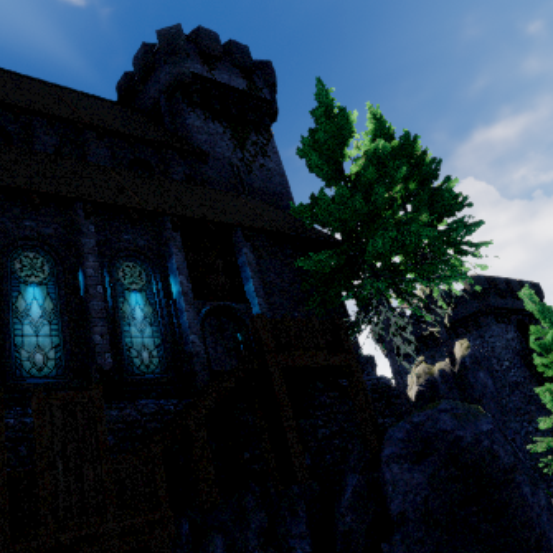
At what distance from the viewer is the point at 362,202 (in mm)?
17510

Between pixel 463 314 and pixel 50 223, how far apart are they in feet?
124

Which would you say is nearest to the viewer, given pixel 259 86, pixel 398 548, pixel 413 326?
pixel 398 548

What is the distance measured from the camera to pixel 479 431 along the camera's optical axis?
1398 centimetres

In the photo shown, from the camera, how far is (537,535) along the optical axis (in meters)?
13.8

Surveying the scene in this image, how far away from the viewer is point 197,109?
86.7 ft

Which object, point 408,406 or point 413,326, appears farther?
point 413,326

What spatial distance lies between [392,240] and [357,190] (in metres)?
2.16

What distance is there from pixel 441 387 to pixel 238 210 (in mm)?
9880

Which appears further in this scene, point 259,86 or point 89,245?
point 259,86

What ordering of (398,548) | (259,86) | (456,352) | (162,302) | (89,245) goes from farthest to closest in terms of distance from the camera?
(259,86), (456,352), (162,302), (89,245), (398,548)

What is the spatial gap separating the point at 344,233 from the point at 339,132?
4.17m

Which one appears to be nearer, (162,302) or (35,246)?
(35,246)

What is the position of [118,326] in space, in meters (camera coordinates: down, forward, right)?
(1.36, 14.41, -4.46)

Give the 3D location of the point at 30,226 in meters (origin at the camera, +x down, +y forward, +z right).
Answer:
(-1.40, 13.96, -6.85)

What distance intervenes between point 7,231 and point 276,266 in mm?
9776

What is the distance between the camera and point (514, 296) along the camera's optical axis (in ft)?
155

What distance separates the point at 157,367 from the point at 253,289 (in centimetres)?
468

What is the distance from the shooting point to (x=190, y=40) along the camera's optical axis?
1091 inches

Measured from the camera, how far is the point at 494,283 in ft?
151

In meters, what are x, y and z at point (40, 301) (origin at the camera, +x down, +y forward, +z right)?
(0.63, 13.29, -6.22)

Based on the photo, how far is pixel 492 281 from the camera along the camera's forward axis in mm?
46123

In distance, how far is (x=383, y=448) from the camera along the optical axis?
13.9m
